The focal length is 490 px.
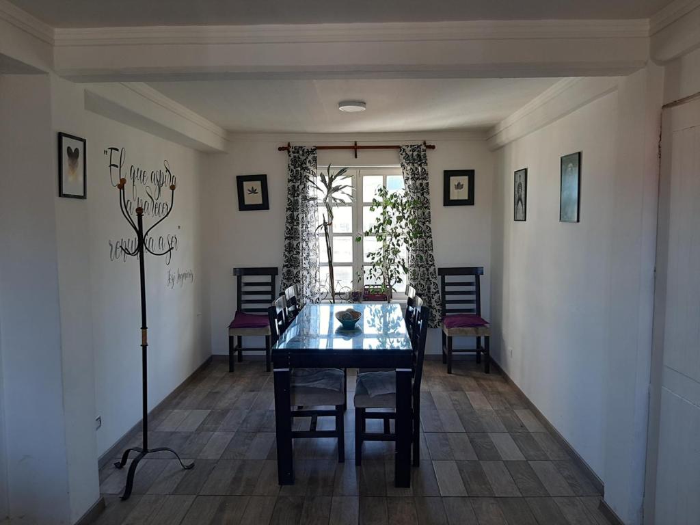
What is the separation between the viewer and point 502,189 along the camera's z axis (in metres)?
4.88

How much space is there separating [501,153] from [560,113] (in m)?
1.62

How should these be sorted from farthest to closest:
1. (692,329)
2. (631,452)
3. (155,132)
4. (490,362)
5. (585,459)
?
(490,362)
(155,132)
(585,459)
(631,452)
(692,329)

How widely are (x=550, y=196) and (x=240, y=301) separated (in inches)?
125

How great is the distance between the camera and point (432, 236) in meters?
5.25

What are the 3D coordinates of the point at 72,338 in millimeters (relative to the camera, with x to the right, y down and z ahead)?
(-1358, 369, 2400)

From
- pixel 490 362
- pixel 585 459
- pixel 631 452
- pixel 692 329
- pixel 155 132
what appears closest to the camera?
pixel 692 329

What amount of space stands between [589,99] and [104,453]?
12.0ft

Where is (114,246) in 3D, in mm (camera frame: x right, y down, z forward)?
(-1574, -107, 3283)

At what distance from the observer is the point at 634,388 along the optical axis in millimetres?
2322

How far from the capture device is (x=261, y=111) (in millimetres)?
3977

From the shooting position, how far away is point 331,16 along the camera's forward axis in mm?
2098

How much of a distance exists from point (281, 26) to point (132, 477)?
8.24 feet

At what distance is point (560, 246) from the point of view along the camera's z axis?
3377 millimetres

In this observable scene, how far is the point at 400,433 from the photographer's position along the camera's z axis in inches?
113

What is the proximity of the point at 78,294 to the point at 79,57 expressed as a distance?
1.12 m

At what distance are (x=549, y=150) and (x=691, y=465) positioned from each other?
90.9 inches

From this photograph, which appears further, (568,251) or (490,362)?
(490,362)

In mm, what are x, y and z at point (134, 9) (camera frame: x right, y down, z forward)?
(-882, -1032, 2008)

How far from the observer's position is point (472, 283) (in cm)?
520

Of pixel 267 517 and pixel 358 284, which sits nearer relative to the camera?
pixel 267 517

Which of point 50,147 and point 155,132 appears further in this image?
point 155,132

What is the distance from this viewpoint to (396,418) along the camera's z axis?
9.42 ft
